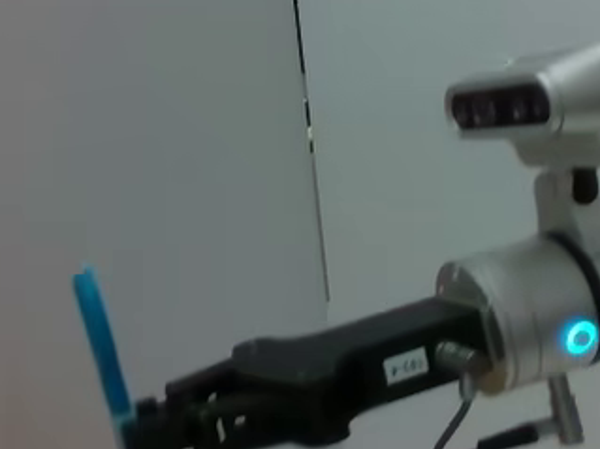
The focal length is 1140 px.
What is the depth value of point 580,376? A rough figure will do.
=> Around 905 mm.
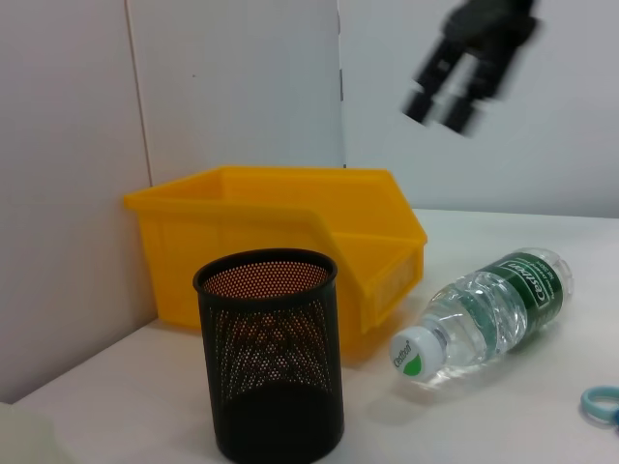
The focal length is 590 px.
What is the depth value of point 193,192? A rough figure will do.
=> Around 550 mm.
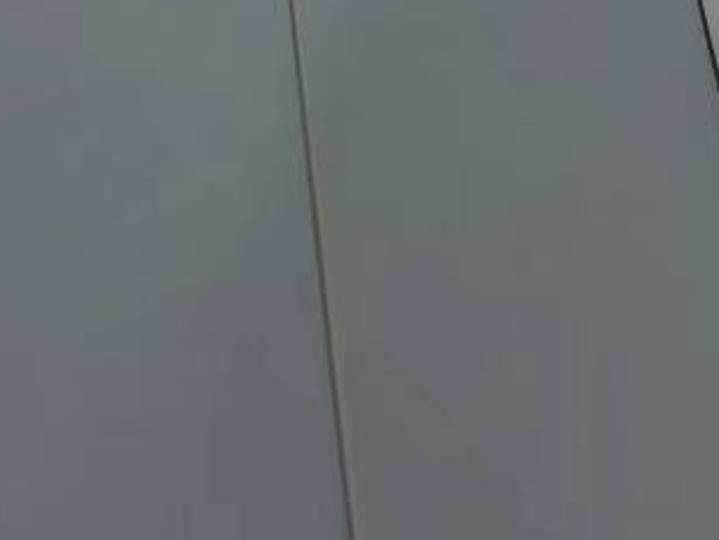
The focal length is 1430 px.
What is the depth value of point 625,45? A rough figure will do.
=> Around 959 mm.
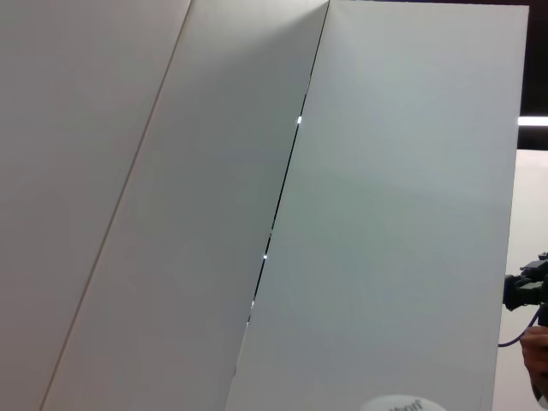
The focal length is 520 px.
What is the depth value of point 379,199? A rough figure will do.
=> Around 951 mm.
